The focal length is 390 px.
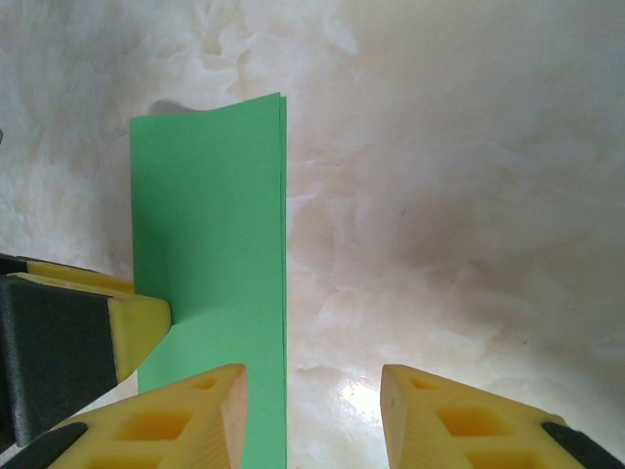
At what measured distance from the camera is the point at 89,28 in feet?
0.777

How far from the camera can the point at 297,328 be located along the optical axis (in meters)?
0.150

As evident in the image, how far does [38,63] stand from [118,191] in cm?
15.3

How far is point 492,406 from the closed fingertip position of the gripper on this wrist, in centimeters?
4.0

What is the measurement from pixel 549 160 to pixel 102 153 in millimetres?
241

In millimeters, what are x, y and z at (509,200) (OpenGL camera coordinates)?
(52, 10, -102)

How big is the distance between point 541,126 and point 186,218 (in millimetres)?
150

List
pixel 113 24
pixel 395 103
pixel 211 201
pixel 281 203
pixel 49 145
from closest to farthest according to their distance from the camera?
pixel 395 103
pixel 281 203
pixel 211 201
pixel 113 24
pixel 49 145

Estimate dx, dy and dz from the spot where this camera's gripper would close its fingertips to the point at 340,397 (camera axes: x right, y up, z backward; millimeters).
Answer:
(9, -22, -46)

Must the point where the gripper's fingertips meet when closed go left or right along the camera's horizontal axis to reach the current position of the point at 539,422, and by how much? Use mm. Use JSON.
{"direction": "right", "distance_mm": 38}

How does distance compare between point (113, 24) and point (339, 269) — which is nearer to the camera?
point (339, 269)

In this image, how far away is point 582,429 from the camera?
0.095m

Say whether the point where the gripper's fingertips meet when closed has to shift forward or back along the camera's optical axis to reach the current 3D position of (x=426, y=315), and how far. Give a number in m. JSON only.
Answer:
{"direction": "forward", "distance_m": 0.025}

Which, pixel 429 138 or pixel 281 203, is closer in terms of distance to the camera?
pixel 429 138

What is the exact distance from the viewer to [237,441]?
0.276 ft

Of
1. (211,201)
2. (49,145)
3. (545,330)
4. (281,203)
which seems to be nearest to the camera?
(545,330)

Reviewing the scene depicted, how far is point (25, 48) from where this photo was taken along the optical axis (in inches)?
11.92

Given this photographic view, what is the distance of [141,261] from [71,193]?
10.7 cm

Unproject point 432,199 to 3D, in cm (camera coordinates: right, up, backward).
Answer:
(3.6, 1.2, -11.4)

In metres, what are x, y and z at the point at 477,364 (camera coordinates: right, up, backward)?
(0.047, -0.036, -0.110)

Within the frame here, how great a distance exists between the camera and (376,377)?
0.426ft

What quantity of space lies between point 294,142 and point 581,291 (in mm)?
102

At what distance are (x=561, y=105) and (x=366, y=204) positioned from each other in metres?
0.059

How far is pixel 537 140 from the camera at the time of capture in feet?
0.317

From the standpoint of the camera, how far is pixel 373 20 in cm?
12.1

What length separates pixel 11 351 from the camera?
0.432ft

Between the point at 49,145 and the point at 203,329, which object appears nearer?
the point at 203,329
